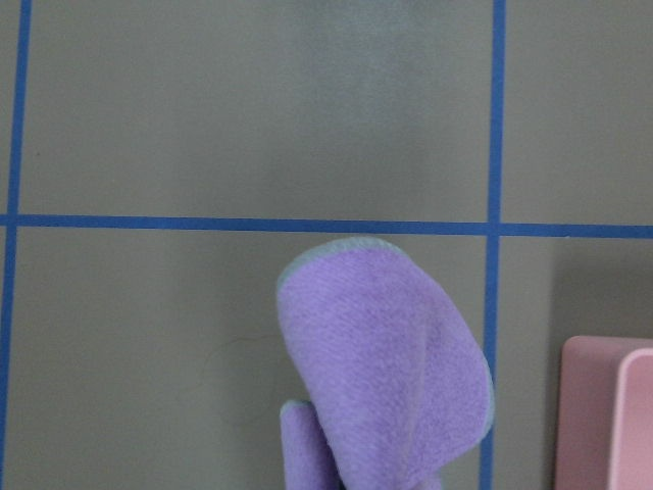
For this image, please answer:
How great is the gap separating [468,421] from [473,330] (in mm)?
182

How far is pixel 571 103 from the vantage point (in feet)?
1.222

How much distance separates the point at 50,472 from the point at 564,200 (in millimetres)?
476

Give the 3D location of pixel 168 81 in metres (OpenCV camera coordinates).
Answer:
(-0.133, -0.136, 0.396)

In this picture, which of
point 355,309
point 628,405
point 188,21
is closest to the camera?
point 355,309

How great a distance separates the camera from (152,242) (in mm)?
393

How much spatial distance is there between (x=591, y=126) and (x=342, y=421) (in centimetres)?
32.7

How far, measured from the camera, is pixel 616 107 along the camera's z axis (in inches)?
14.56

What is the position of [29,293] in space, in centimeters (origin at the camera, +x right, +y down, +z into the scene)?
(-25.3, 4.2, 39.9)

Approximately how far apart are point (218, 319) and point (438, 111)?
245 mm

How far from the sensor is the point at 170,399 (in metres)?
0.388

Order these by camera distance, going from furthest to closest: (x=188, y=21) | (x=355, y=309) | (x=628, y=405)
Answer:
(x=188, y=21) → (x=628, y=405) → (x=355, y=309)

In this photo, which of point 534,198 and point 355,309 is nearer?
point 355,309

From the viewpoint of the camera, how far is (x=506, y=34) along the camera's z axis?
378mm

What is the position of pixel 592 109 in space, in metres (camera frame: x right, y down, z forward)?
(0.209, -0.105, 0.371)

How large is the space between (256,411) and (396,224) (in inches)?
7.46

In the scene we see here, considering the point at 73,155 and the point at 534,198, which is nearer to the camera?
the point at 534,198

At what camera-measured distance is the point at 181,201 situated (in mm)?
393

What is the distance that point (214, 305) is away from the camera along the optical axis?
38.8 centimetres

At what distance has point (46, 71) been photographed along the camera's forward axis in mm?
404

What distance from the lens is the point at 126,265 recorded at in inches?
15.52

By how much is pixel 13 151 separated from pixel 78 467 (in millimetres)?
273

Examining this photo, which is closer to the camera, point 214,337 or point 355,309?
point 355,309
